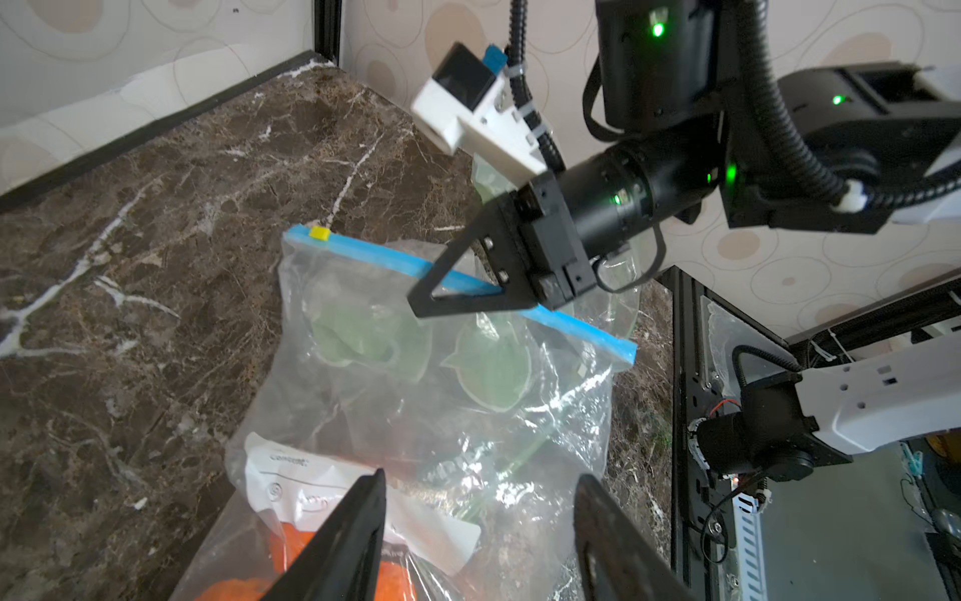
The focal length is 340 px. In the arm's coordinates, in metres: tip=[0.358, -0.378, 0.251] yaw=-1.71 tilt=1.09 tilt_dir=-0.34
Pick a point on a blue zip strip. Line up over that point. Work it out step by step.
Blue zip strip: at (364, 252)
Spot straight below the gripper: (378, 520)
Gap right in the image ~ -0.049 m
Gap up in the image ~ 0.148 m
Image right, in the arm's axes = (cos(yaw), sin(yaw)) = (cos(-1.71), sin(-1.71)) = (-0.139, -0.990)
Image up, in the arm's axes = (-sin(yaw), cos(yaw)) = (0.990, -0.139)
Move = gap right * image right + gap up * image up = -0.049 * (-0.139, -0.990) + 0.148 * (0.990, -0.139) = (0.153, 0.028) m
Goal = tip + move = (0.358, -0.378) + (0.153, 0.028) = (0.511, -0.350) m
Length of the move = sqrt(0.153**2 + 0.028**2) = 0.156 m
Lined up to begin with (within 0.02 m)? 0.156 >= 0.02, so no
